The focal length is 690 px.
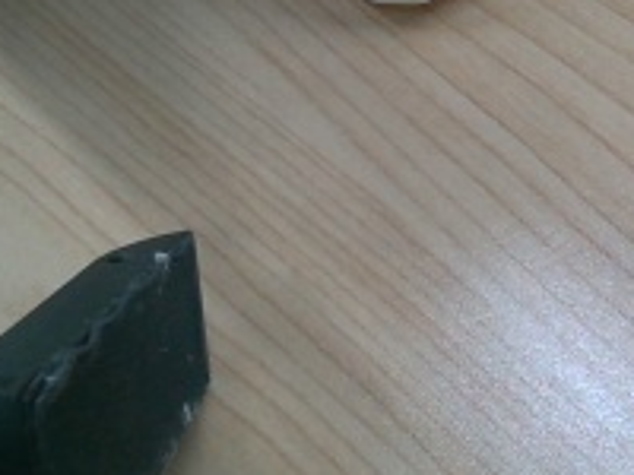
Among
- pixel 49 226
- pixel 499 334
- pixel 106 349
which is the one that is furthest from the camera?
pixel 49 226

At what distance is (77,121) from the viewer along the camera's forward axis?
13.1 centimetres

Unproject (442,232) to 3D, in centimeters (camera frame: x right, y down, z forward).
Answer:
(2.0, -0.1, 10.9)

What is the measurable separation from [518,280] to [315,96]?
5.0 cm

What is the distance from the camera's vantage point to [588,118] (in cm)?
11.4

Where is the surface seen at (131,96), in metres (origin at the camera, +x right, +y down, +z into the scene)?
(-0.033, -0.026, 0.132)

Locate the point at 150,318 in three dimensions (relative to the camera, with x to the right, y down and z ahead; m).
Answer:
(-0.017, 0.009, 0.079)

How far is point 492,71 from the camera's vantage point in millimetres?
122

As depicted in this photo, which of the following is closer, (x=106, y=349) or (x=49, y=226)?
(x=106, y=349)

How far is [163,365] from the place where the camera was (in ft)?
0.268

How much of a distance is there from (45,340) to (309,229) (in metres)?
0.052

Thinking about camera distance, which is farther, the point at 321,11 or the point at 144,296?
the point at 321,11

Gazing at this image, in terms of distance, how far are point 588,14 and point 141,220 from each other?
0.293 feet

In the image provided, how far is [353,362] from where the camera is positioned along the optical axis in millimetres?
102

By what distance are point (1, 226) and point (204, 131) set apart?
0.036 m

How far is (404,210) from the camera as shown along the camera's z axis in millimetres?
112

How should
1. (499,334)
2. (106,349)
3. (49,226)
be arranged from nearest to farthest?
(106,349) → (499,334) → (49,226)

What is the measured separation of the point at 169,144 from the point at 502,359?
0.068 metres

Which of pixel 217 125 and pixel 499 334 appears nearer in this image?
pixel 499 334

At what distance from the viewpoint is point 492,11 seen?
0.420 ft

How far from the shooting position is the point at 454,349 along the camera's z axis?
0.100 m

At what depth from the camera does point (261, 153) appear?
0.122 m
